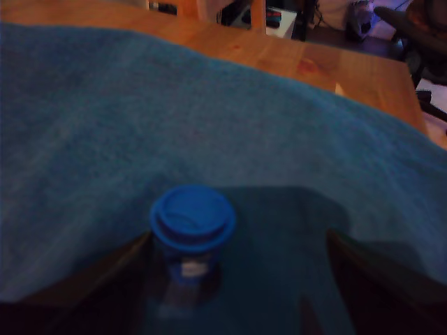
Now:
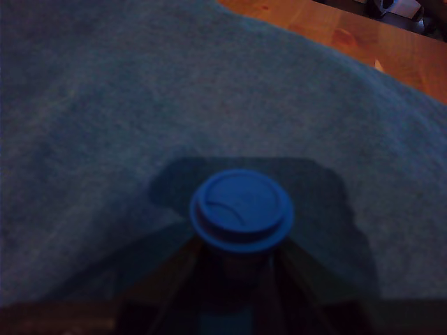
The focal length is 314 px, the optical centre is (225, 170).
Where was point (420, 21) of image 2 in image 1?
[399, 42]
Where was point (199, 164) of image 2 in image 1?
[175, 183]
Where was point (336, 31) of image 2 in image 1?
[301, 61]
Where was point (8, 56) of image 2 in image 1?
[10, 108]
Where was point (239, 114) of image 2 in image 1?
[210, 139]
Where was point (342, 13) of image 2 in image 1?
[306, 46]
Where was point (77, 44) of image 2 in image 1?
[70, 93]
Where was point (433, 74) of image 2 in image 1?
[389, 91]
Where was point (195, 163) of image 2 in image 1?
[171, 183]
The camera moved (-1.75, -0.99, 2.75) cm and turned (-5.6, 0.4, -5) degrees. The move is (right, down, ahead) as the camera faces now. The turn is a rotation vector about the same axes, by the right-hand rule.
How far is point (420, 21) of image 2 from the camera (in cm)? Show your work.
In image 1: (399, 42)
Lens distortion: small
Corrected for the turn = (399, 42) rotated by (5.6, -0.4, 5) degrees = (416, 22)
Parallax in x = 416 − 420 = -4 px, too small to triangulate
Estimated depth ≈ 238.7 cm
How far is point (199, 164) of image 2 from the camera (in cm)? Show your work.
In image 1: (175, 183)
Lens distortion: small
Corrected for the turn = (175, 183) rotated by (5.6, -0.4, 5) degrees = (173, 148)
Parallax in x = 173 − 199 = -26 px
Pixels from centre = 173 − 225 = -52 px
Depth = (focal length × move right − pixels from centre × move ahead) ÷ parallax = (314 × (-1.75) − (-52) × 2.75) ÷ (-26) = (-549.5 − (-143)) ÷ (-26) = -406.5 ÷ (-26) = 15.6 cm
